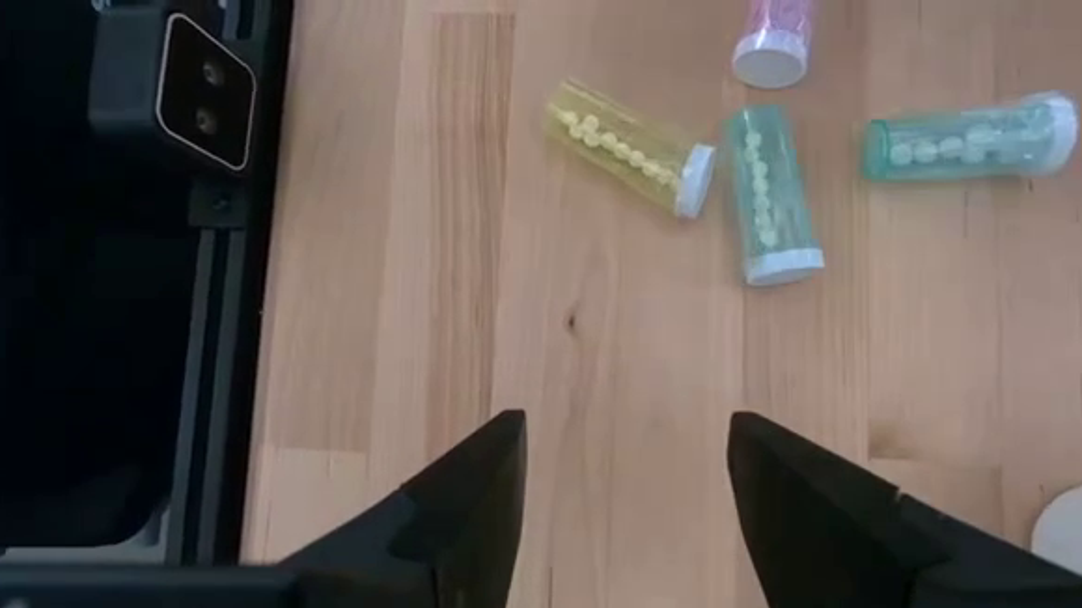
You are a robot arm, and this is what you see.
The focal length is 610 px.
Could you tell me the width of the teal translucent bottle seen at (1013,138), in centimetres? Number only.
2.3

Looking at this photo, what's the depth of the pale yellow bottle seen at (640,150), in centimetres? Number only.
23.2

